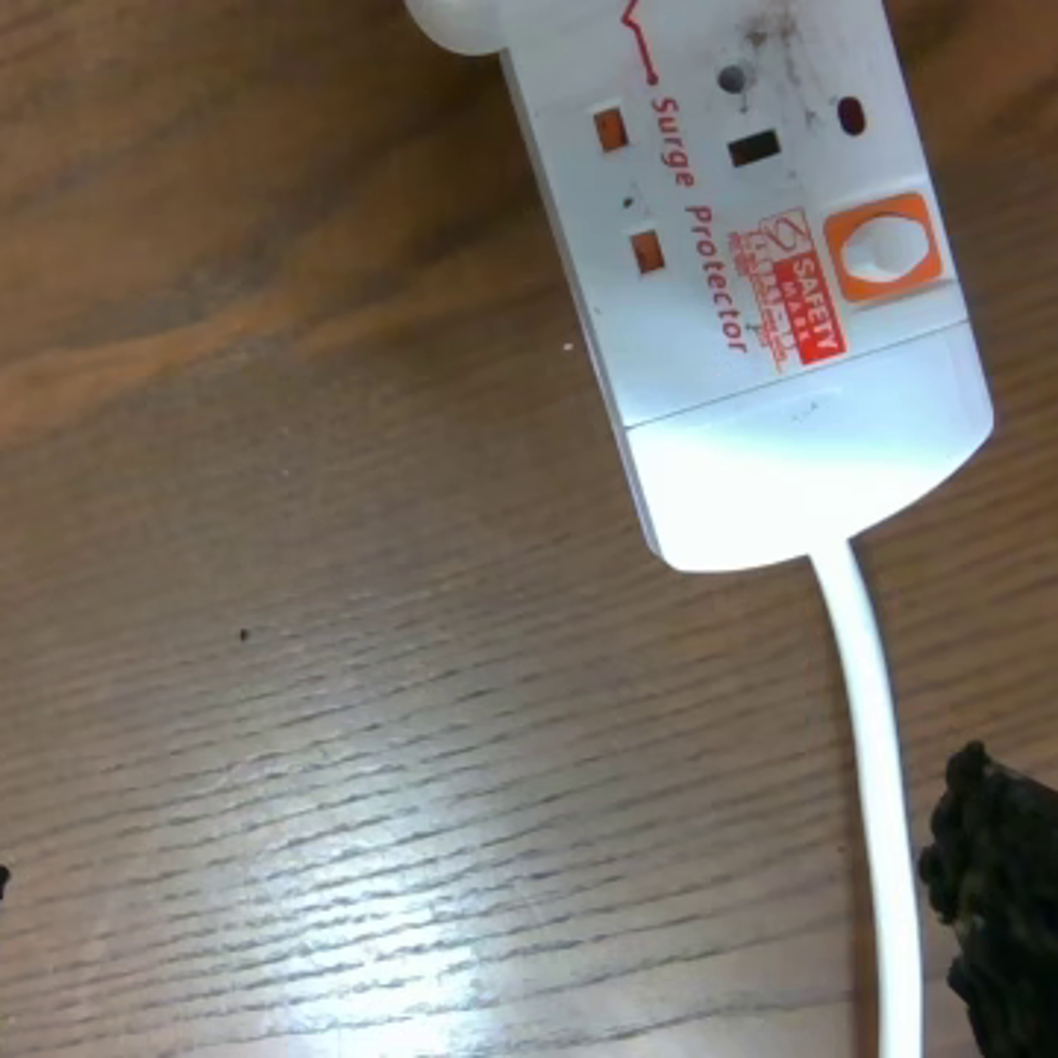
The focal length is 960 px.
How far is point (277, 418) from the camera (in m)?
0.204
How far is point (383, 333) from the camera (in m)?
0.200
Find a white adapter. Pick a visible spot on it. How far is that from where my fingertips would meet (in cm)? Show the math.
Where the fingertips would meet: pixel (418, 874), depth ≈ 9.5 cm
White adapter: pixel (718, 130), depth ≈ 16.5 cm
Ahead = object depth − fingertip depth = 16.5 − 9.5 = 7.0 cm
Right of the fingertips ≈ 5.2 cm
Down from the fingertips ≈ -10.3 cm
Distance = √(ahead² + right² + down²) = √(7.0² + 5.2² + (-10.3)²) = 13.5 cm
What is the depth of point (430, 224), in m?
0.196
